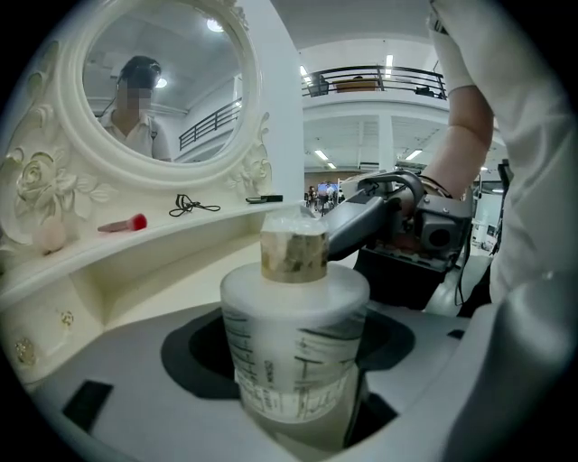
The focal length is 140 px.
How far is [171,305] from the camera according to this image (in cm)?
12.2

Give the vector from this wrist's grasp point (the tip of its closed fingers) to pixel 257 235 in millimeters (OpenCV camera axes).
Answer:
(-93, -39, 255)

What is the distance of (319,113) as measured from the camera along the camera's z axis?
211.9cm

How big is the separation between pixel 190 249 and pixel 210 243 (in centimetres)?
5.2

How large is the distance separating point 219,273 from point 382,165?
262.9 centimetres

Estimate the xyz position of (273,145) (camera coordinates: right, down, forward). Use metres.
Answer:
(-0.061, -0.326, 0.470)

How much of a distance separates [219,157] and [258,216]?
7.10 inches

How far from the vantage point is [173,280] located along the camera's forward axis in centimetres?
16.5

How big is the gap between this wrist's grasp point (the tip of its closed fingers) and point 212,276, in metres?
0.148

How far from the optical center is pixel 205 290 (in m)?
0.157

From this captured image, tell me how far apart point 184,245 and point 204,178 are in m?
0.144

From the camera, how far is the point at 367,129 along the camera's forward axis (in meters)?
2.334

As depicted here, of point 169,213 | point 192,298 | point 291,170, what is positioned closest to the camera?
point 192,298

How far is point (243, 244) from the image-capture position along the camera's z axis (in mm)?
304

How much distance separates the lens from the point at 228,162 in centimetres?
29.4

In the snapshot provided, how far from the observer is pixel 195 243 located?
252mm

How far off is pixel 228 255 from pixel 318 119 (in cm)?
303.9

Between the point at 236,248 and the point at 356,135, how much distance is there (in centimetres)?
386.7

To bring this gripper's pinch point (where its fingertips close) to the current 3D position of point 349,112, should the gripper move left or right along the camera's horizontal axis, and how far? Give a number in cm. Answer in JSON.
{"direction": "right", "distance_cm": 108.3}

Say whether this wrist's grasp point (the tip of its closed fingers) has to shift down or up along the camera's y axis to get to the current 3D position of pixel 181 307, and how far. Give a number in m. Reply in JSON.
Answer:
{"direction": "down", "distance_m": 0.037}

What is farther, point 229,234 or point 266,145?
point 266,145

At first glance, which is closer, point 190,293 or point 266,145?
point 190,293

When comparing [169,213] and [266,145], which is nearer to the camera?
[169,213]

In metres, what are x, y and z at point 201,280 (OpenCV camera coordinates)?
(-0.130, 0.074, 0.176)

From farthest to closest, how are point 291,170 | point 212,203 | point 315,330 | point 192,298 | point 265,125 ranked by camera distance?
point 291,170 > point 265,125 > point 212,203 > point 192,298 > point 315,330

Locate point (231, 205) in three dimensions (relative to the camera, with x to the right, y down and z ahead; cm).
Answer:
(-15.0, -6.7, 33.7)

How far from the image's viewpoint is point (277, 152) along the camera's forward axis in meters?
0.508
